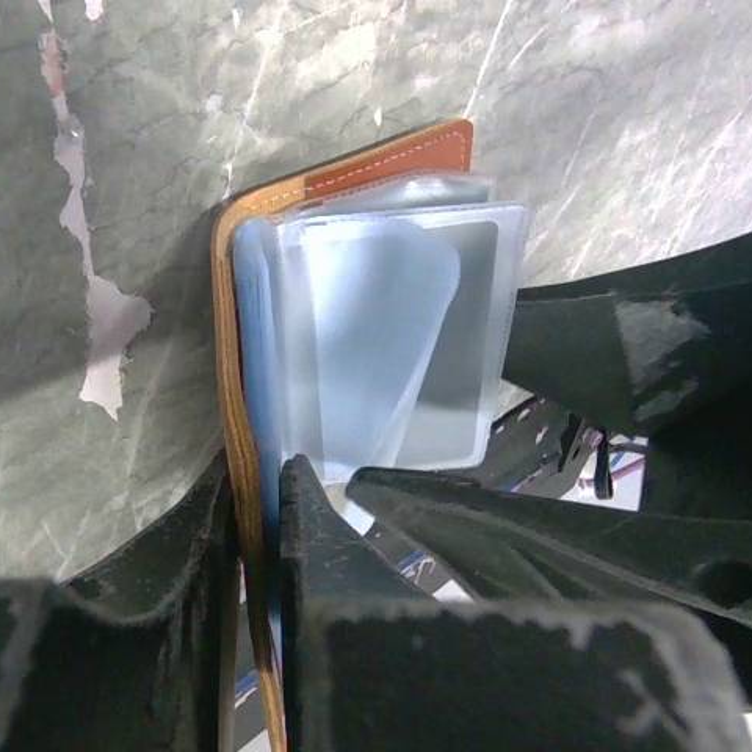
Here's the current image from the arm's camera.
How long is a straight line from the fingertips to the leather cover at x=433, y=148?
0.101 meters
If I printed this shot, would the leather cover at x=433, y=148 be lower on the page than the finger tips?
no
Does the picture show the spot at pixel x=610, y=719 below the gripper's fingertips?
yes
